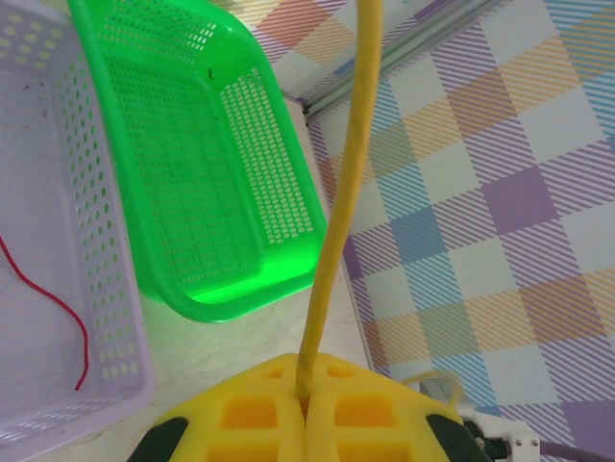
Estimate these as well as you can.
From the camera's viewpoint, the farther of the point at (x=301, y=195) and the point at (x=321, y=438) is the point at (x=301, y=195).
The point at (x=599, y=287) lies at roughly 0.53 m from the camera.
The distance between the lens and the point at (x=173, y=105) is 0.50 m.
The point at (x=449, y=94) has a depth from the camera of 0.66 m.
